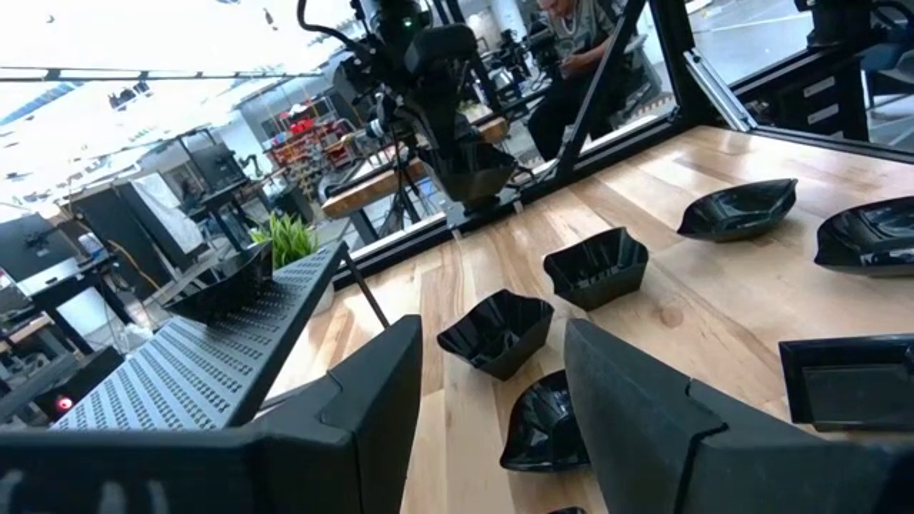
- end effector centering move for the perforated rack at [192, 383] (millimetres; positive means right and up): (-202, -138)
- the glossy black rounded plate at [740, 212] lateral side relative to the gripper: right
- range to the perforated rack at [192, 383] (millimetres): 326
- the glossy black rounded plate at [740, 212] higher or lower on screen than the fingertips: higher
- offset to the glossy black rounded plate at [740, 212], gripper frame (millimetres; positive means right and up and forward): (243, -45, 311)
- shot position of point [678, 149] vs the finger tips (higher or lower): higher
